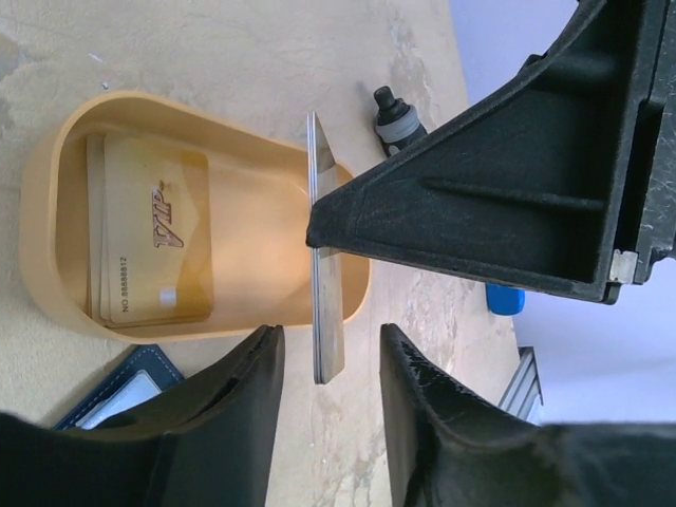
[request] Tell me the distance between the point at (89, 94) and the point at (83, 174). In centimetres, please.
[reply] 4.1 cm
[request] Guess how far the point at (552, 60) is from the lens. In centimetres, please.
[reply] 11.9 cm
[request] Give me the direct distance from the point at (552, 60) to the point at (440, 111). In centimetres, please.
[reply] 40.0 cm
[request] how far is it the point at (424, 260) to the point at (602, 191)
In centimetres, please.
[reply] 5.0 cm
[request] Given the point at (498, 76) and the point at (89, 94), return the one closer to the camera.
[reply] the point at (89, 94)
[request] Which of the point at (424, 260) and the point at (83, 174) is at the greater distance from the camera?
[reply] the point at (83, 174)
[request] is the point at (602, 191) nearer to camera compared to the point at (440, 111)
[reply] yes
